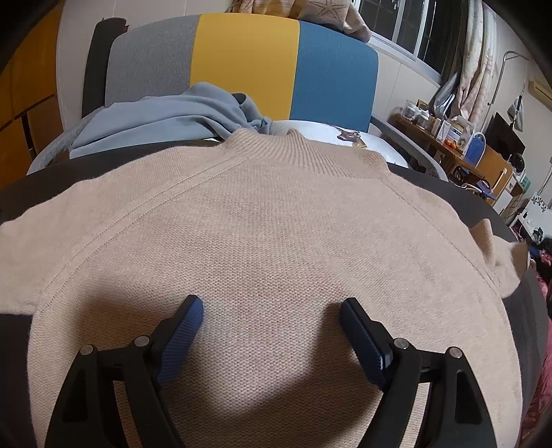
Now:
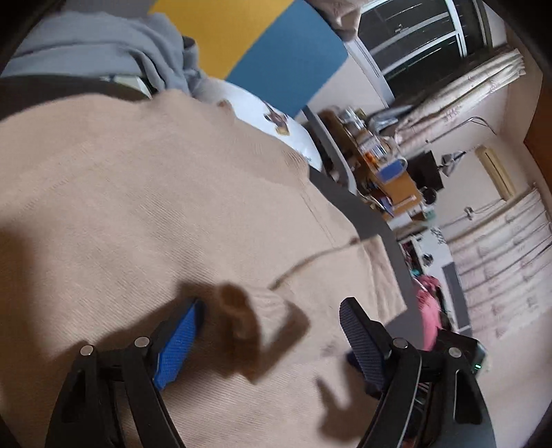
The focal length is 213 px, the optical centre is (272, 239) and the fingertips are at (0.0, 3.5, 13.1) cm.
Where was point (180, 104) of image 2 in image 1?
[251, 139]
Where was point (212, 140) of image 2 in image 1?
[287, 158]
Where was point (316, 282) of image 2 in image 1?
[425, 260]
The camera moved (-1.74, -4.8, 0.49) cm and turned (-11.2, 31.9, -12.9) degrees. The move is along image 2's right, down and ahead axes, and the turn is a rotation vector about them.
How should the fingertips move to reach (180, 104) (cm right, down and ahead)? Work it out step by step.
Match in image 1: (251, 139)
Lens distortion: too large to triangulate
Estimated depth ≈ 16.9 cm
Right of the camera ≈ -9.4 cm
Down from the camera ≈ -13.7 cm
From the fingertips = (right, down, depth) - fingertips = (-9.4, -13.7, 16.9) - (0.0, 3.5, 13.1) = (-9.4, -17.2, 3.8) cm
Between the fingers? no
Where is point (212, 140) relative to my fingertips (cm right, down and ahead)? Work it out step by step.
Match in image 1: (287, 158)
Lens distortion: too large to triangulate
Estimated depth ≈ 19.2 cm
Right of the camera ≈ -6.0 cm
Down from the camera ≈ -10.0 cm
From the fingertips = (right, down, depth) - fingertips = (-6.0, -10.0, 19.2) - (0.0, 3.5, 13.1) = (-6.0, -13.5, 6.1) cm
Between the fingers? no
